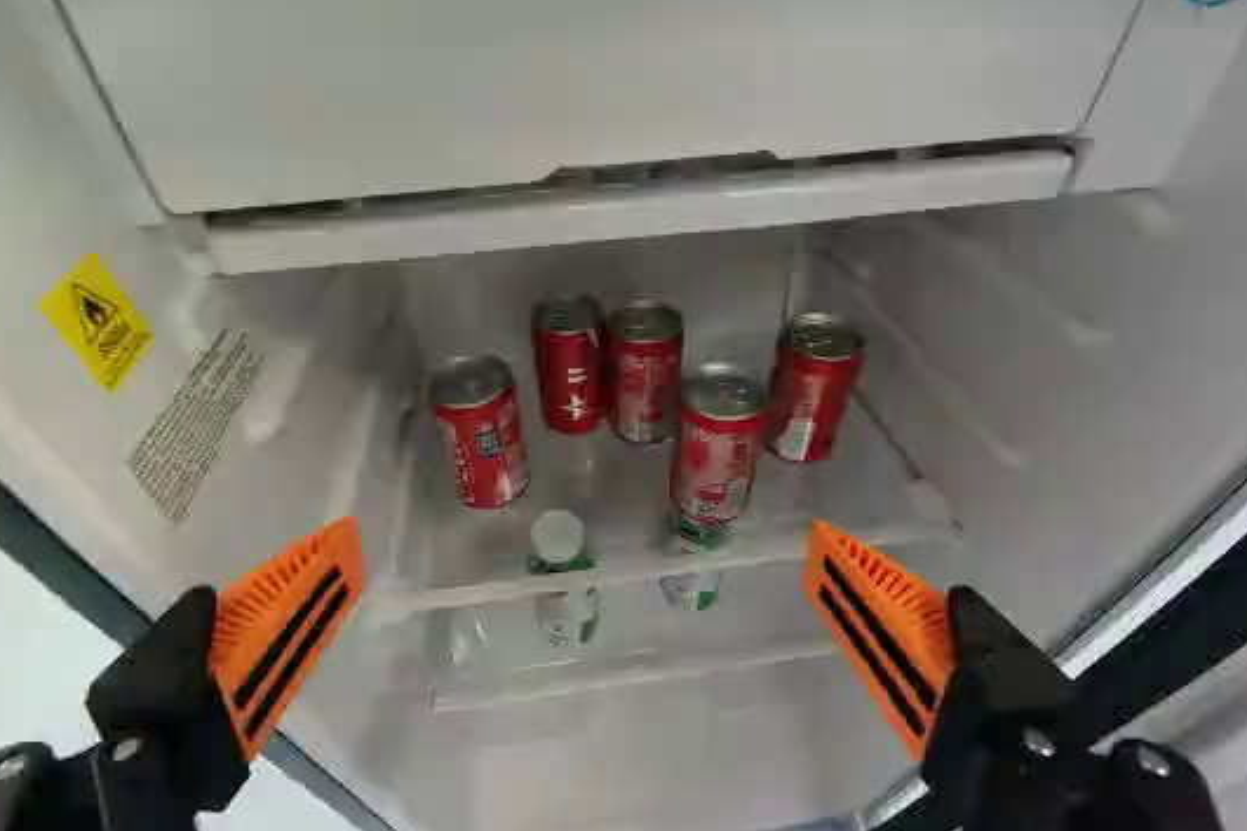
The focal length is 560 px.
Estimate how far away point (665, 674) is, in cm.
47.9
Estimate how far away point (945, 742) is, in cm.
11.3
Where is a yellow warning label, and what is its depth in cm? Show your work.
Pixel: (99, 320)
Edges: (69, 345), (131, 298)
Apparent size = √((131 − 69)² + (345 − 298)²) = 78 px
True size ≈ 2.4 cm
Depth = focal length × true size / apparent size = 560 × 2.4 / 78 = 17.2 cm
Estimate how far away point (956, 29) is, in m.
0.180
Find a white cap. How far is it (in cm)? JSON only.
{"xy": [560, 541], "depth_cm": 42.6}
